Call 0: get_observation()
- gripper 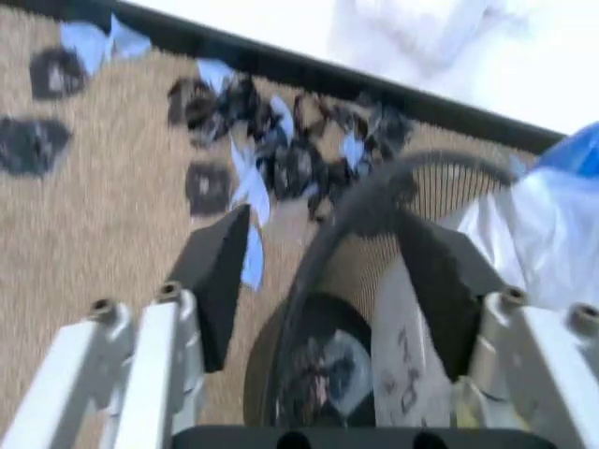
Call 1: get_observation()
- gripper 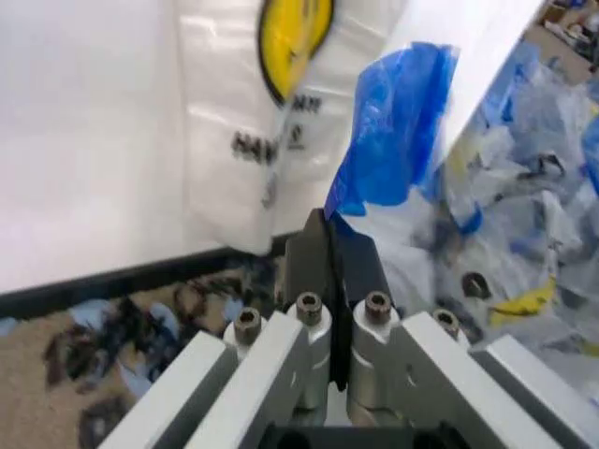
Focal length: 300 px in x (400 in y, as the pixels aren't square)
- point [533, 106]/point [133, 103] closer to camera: Point [133, 103].
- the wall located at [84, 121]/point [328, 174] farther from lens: Point [328, 174].
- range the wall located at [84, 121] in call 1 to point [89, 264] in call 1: 0.194 metres.
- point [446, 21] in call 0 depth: 0.240 metres.
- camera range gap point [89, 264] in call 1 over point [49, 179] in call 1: 0.102 metres.
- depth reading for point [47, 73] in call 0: 0.385 metres.
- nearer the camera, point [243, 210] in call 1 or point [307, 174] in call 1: Point [243, 210] in call 1.
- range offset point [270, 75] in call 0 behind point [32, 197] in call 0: 0.111 metres.
